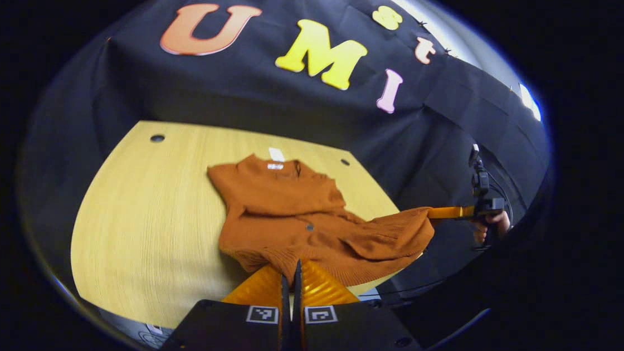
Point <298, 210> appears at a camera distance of 17.3 in.
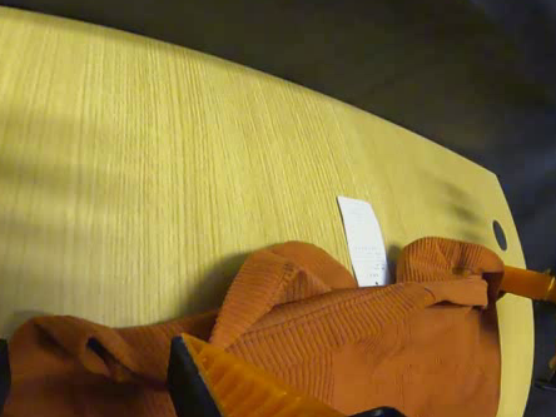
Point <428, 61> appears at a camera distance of 15.0 in.
